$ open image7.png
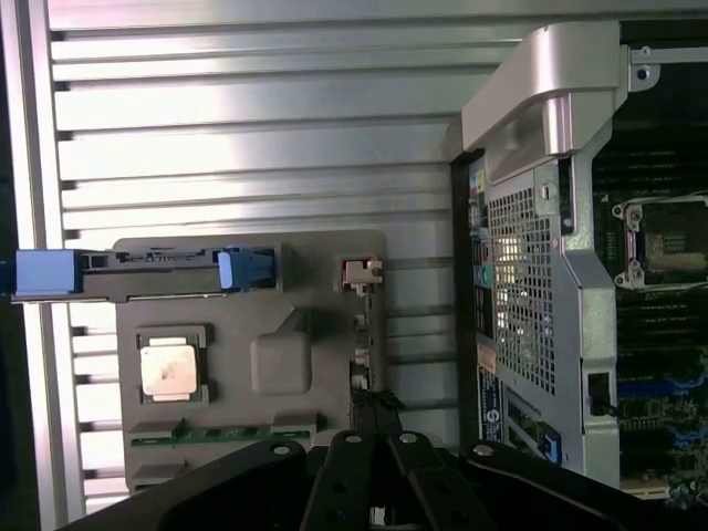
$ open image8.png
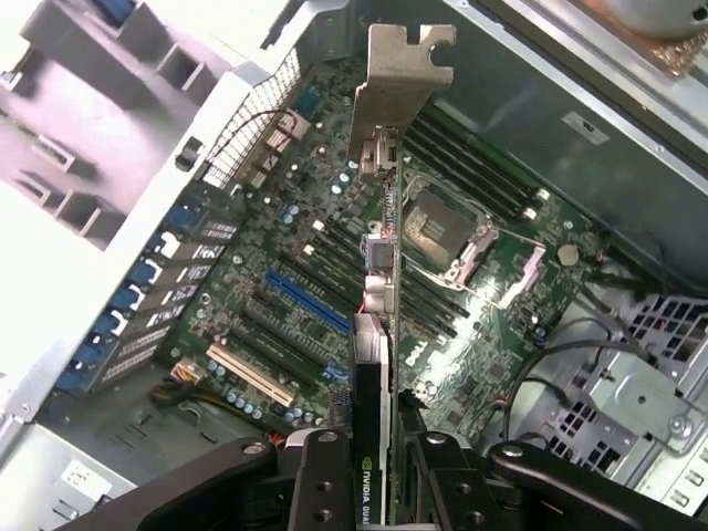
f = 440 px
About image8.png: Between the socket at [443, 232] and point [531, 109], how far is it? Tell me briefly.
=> Straight-line distance, point [531, 109] to the socket at [443, 232]: 130mm.
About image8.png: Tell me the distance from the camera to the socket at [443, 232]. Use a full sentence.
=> The distance from the camera to the socket at [443, 232] is 390mm.
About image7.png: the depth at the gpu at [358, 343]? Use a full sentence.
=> The estimated depth of the gpu at [358, 343] from the camera is 288mm.
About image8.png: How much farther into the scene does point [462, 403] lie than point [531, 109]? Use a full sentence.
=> With point [531, 109] set to zero depth, point [462, 403] sits at 107mm.
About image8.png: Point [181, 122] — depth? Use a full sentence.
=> Point [181, 122] lies at roughly 397mm from the camera.
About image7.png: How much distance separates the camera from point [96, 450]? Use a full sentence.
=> The estimated depth of point [96, 450] from the camera is 358mm.
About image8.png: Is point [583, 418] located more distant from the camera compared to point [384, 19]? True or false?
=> true
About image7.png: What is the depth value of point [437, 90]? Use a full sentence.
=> In camera coordinates, point [437, 90] has a depth of 354mm.
